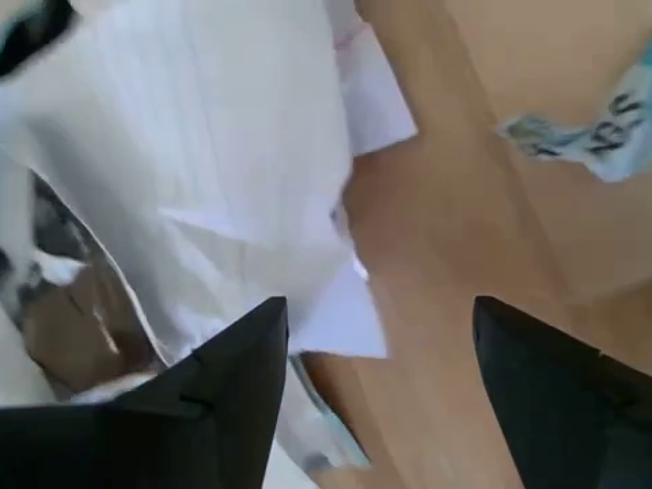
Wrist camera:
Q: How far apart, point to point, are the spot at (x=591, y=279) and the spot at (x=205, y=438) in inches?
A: 3.9 inches
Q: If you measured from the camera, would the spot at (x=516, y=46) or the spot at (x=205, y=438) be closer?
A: The spot at (x=205, y=438)
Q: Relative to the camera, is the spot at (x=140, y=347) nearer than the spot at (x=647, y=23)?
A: No
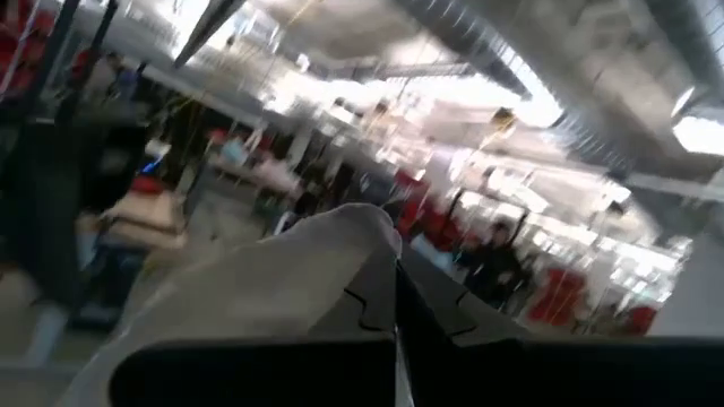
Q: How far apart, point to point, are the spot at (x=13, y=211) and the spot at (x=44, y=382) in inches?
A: 84.6 inches
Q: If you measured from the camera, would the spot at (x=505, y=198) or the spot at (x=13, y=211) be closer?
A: The spot at (x=13, y=211)
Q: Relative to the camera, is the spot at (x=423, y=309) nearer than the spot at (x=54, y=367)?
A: Yes
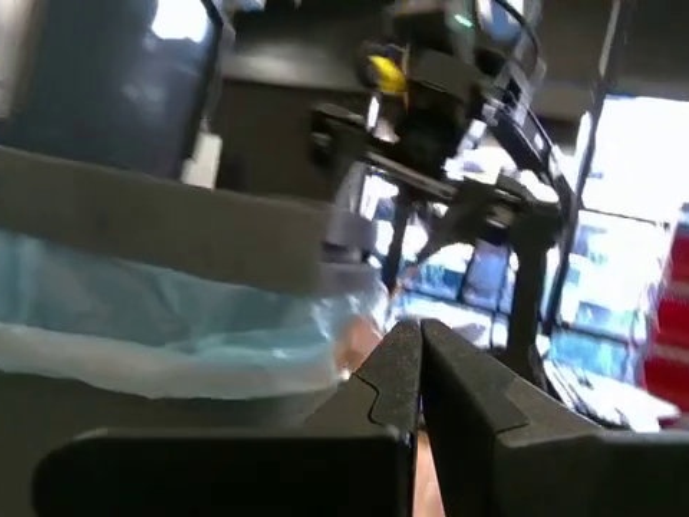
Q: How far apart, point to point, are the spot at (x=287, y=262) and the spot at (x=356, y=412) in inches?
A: 5.2 inches
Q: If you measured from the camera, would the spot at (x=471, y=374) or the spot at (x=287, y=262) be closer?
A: The spot at (x=471, y=374)
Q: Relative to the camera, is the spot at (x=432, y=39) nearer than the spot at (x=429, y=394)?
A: No
